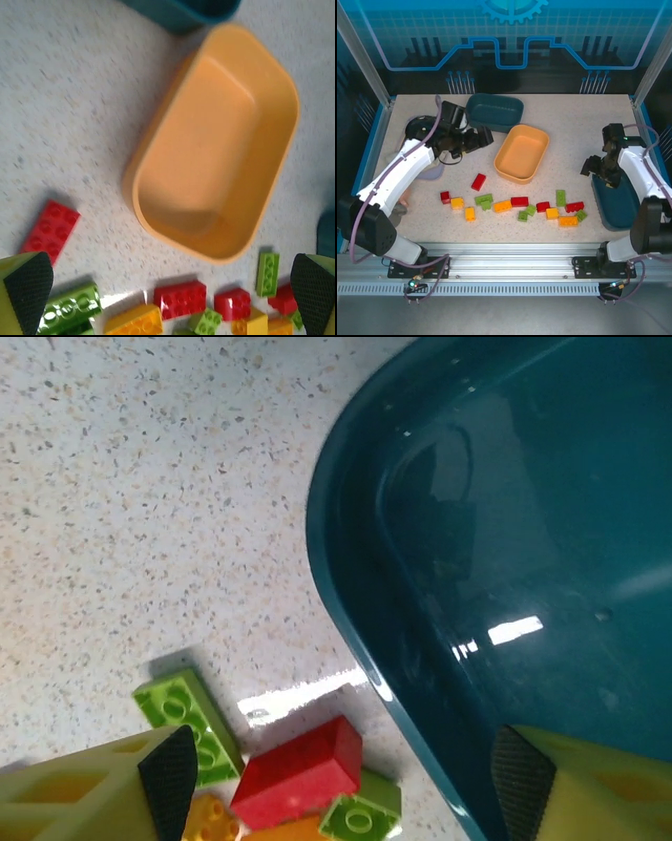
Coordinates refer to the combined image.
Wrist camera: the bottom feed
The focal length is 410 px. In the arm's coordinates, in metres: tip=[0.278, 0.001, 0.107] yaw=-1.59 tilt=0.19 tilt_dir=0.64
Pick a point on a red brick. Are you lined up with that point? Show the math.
Red brick: pixel (299, 773)
Spot straight below the gripper: (366, 604)
Offset right in the picture ~ -0.029 m
Offset up in the picture ~ -0.074 m
Picture right, in the arm's axes = (cos(yaw), sin(yaw)) = (cos(-1.59), sin(-1.59)) = (-0.019, -1.000)
Picture up, in the arm's axes = (-sin(yaw), cos(yaw)) = (1.000, -0.019)
Move = offset right * picture right + offset up * picture up = -0.029 * (-0.019, -1.000) + (-0.074) * (1.000, -0.019) = (-0.073, 0.030) m
New position = tip + move = (0.278, 0.001) + (-0.073, 0.030) = (0.205, 0.031) m
Length of the move = sqrt((-0.073)**2 + 0.030**2) = 0.079 m
Lined up (within 0.02 m)? 0.079 >= 0.02, so no
